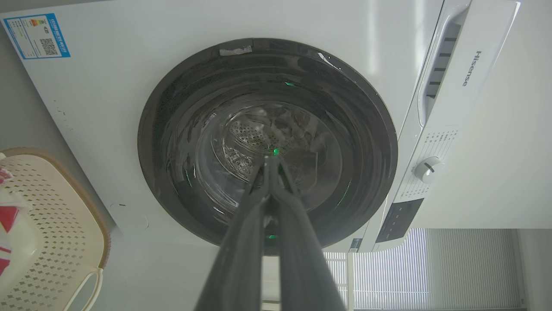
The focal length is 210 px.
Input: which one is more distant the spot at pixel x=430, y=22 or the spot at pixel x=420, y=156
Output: the spot at pixel x=420, y=156
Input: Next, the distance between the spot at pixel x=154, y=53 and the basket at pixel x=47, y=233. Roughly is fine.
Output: about 18 in
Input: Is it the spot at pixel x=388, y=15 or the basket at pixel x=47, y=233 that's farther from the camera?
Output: the basket at pixel x=47, y=233
